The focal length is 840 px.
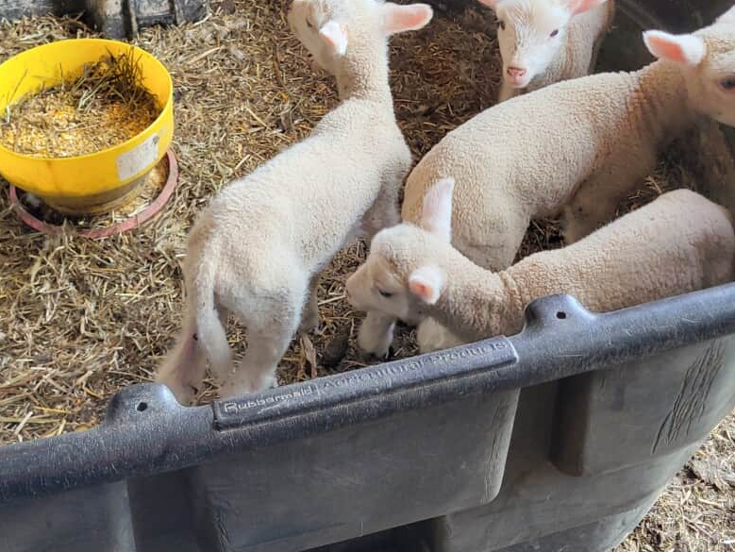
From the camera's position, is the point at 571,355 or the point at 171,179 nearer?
the point at 571,355

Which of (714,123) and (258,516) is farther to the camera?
(714,123)

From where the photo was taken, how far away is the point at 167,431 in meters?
1.21

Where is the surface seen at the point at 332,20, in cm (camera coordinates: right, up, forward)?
(-10, 75, 245)

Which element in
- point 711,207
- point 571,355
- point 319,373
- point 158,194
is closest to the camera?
point 571,355

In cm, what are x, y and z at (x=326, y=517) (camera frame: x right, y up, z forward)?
(-7, -43, 148)

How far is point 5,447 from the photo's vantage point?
118cm

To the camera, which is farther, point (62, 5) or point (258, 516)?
point (62, 5)

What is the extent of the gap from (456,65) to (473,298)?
5.80ft

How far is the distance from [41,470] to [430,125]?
2.24 meters

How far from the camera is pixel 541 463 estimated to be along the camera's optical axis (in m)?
1.63

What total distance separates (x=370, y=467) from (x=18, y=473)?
0.55 meters

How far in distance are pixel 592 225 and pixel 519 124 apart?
449mm

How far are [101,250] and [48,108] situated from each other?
53 centimetres

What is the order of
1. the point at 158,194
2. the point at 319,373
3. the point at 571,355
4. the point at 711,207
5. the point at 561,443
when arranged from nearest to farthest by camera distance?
the point at 571,355 → the point at 561,443 → the point at 711,207 → the point at 319,373 → the point at 158,194

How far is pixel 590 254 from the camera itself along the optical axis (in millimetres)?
1923

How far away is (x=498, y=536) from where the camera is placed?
180 centimetres

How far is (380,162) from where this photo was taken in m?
2.27

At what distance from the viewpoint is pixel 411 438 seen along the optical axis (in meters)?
1.39

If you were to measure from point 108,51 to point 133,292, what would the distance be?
89cm

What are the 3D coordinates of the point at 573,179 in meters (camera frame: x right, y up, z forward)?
(0.58, 0.27, 2.36)

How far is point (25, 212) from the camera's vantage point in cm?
274

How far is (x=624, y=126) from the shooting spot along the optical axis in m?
2.41
